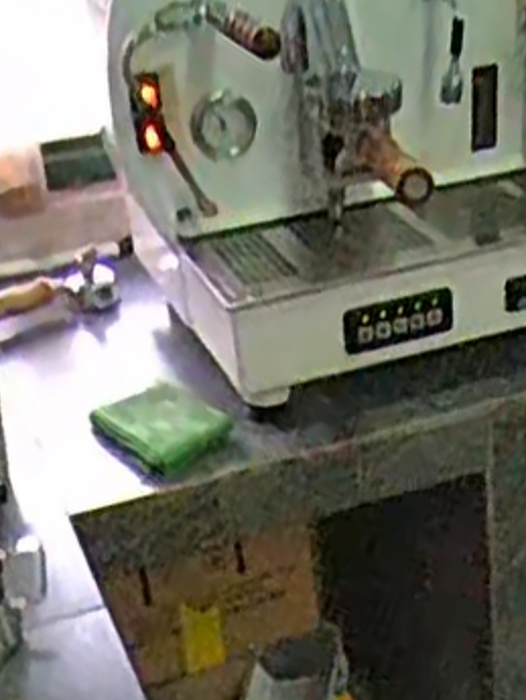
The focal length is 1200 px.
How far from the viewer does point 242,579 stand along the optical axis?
1.432 meters

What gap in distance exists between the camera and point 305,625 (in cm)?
148.4

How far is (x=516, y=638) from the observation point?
157.1cm

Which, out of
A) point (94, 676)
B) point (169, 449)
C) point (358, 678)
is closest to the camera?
point (94, 676)

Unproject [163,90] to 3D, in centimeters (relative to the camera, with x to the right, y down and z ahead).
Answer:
(-9.6, -25.5, 124.6)

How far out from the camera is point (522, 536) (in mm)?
1462

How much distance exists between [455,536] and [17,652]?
2.088ft

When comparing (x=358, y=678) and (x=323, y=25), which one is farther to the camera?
(x=358, y=678)

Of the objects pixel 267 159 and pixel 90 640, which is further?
pixel 267 159

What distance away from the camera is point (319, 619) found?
4.877 feet

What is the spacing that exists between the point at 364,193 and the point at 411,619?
1.794ft

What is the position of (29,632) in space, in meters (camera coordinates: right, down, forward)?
(-0.193, 0.233, 0.987)

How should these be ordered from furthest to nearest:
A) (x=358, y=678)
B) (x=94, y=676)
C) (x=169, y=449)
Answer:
(x=358, y=678), (x=169, y=449), (x=94, y=676)

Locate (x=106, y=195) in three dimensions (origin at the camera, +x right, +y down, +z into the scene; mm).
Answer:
(-213, -209, 1721)

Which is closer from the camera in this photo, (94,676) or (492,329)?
(94,676)

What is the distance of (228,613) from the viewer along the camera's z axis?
1.455 meters

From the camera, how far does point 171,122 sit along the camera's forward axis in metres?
1.272

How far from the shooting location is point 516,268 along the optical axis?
125.8cm

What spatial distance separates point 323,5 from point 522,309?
37.1 cm

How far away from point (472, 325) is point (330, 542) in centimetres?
32.8

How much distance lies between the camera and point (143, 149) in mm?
1303

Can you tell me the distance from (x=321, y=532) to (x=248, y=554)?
0.300ft

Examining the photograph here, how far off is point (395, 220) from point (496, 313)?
0.172 meters
